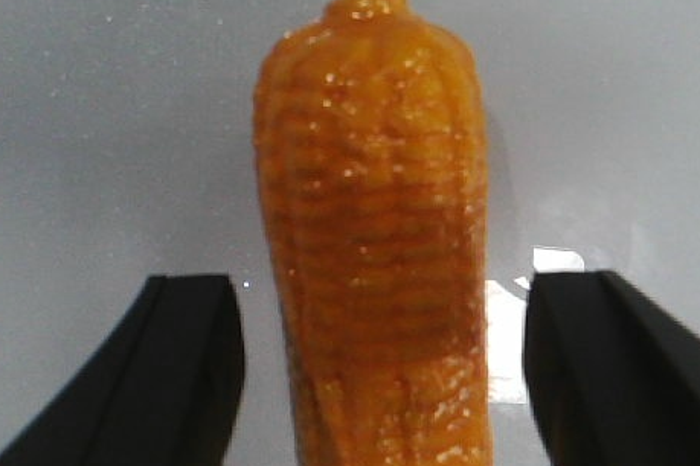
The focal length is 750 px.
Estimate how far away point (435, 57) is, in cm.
12.5
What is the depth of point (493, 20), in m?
0.167
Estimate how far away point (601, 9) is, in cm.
16.7
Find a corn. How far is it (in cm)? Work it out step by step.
Position in the image: (366, 96)
Edges: (270, 252), (482, 248)
Apparent size = sqrt((482 - 270)^2 + (252 - 248)^2) = 212 px
Real size: about 3.7 cm
Depth = focal length * real size / apparent size = 750 * 3.7 / 212 = 13.1 cm
